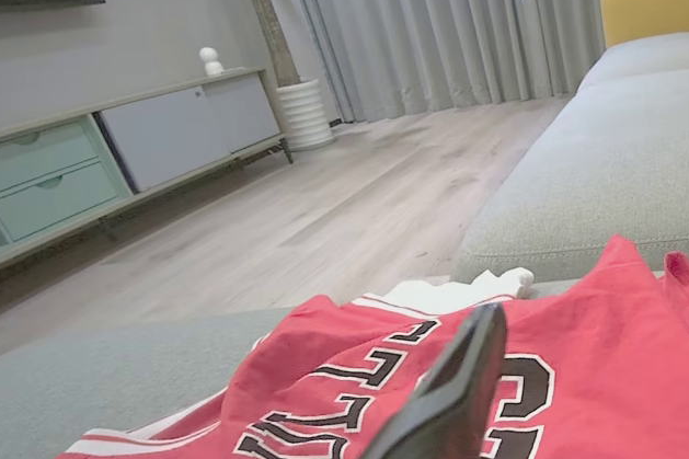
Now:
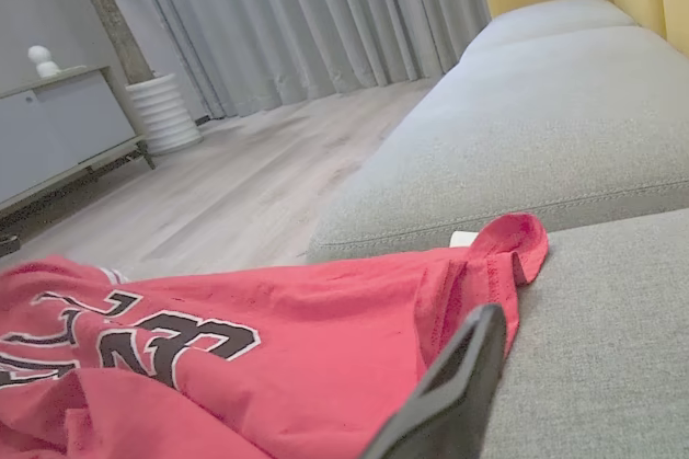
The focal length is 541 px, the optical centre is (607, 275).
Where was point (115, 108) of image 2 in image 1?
[266, 107]
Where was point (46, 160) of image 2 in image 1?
[206, 148]
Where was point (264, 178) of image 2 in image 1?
[388, 181]
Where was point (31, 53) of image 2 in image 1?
[202, 53]
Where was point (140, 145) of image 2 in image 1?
[282, 141]
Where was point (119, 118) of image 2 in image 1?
[269, 116]
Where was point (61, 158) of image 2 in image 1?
[219, 147]
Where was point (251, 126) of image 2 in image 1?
[377, 132]
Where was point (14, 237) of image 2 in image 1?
[169, 213]
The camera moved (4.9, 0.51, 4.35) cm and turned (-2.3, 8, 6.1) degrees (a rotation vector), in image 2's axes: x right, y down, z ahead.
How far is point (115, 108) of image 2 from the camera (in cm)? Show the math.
Same point in image 1: (266, 107)
Lens distortion: too large to triangulate
Depth ≈ 230.7 cm
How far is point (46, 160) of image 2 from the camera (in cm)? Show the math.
Same point in image 1: (206, 148)
Lens distortion: too large to triangulate
Depth ≈ 194.7 cm
